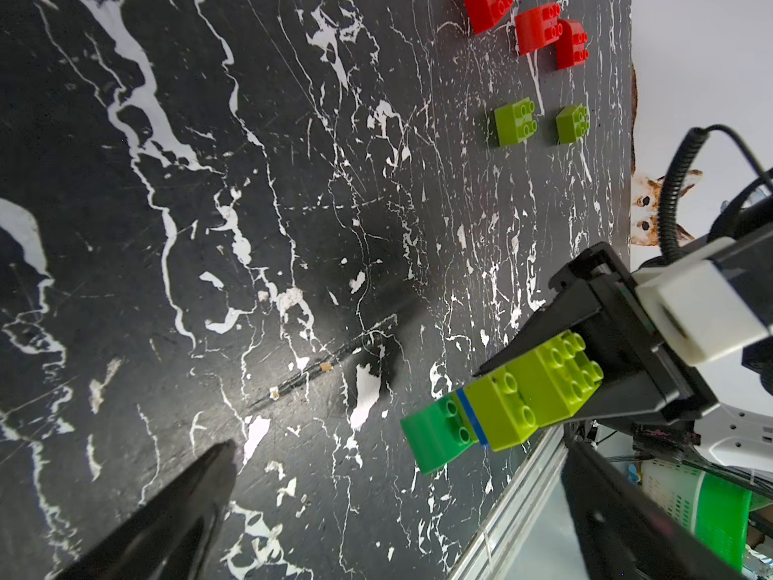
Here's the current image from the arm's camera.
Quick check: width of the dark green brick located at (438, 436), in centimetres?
Probably around 3.1 cm.

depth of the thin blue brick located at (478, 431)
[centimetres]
The camera is 17.3 cm from the thin blue brick located at (478, 431).

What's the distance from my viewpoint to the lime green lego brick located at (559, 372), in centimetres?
About 16.6 cm from the camera.

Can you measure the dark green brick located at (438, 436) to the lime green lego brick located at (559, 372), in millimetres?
roughly 70 mm

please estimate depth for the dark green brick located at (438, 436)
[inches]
Roughly 7.1 in.

